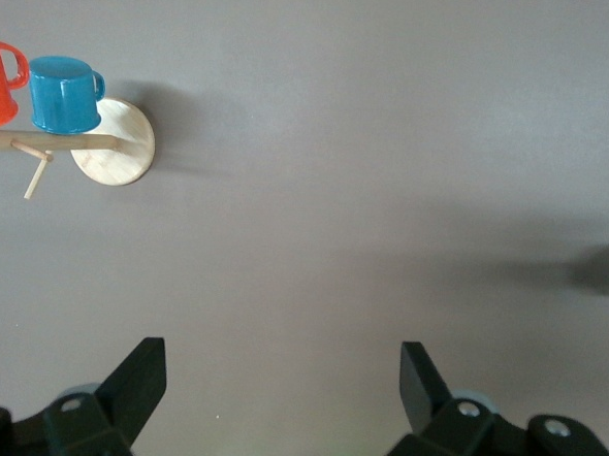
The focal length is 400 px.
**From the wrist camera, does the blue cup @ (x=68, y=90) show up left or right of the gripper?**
left

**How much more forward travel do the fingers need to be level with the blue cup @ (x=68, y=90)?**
295 mm

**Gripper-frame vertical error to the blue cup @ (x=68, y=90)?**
174 mm up

